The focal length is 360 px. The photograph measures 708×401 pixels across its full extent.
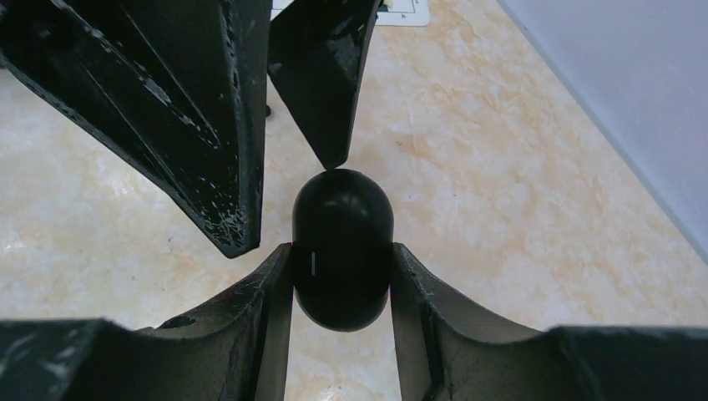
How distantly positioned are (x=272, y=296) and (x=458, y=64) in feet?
1.502

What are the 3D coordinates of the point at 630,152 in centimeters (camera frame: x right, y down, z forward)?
(37.7, -6.9, 48.7)

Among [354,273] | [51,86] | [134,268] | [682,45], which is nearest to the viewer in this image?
[51,86]

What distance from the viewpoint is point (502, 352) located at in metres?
0.039

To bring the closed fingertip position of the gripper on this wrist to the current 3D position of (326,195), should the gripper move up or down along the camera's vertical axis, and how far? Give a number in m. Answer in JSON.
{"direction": "up", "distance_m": 0.023}

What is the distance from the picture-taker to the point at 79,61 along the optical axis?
88mm

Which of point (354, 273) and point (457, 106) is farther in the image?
point (457, 106)

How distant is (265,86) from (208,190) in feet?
0.109

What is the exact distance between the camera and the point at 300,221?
13.3 centimetres

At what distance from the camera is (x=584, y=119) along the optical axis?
19.19 inches

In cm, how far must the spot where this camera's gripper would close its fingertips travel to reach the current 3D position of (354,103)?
7.4

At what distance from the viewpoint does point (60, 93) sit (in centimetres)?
8.7

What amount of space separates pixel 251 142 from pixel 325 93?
9.3cm

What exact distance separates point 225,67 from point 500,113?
1.463ft

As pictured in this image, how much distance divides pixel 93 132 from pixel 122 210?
0.964 feet

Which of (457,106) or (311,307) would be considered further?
(457,106)

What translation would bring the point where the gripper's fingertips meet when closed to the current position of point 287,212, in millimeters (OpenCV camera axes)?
(-64, -11, 222)

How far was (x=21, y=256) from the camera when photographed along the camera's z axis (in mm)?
314

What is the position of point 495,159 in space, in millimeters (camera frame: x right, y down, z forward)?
(172, -52, 440)

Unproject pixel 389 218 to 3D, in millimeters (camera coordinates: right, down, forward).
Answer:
(13, 6, 135)

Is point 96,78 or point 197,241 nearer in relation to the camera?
point 96,78

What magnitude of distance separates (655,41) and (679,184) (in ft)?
0.617

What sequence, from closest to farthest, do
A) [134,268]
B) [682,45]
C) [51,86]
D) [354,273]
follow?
[51,86] → [354,273] → [134,268] → [682,45]

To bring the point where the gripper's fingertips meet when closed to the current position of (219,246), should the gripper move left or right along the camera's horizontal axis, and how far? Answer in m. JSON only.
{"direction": "left", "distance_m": 0.037}

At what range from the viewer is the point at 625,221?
45.3 cm

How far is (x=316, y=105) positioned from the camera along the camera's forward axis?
18.0cm

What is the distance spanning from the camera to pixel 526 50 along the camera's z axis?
502 mm
